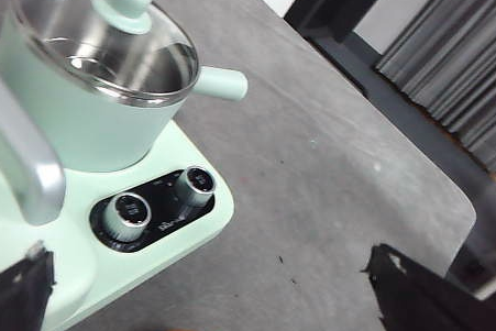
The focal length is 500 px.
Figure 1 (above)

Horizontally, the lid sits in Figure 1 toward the left.
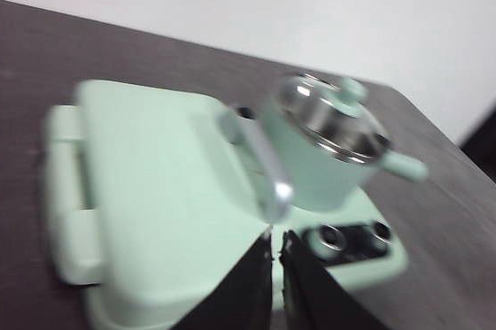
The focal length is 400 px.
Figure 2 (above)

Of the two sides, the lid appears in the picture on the right.
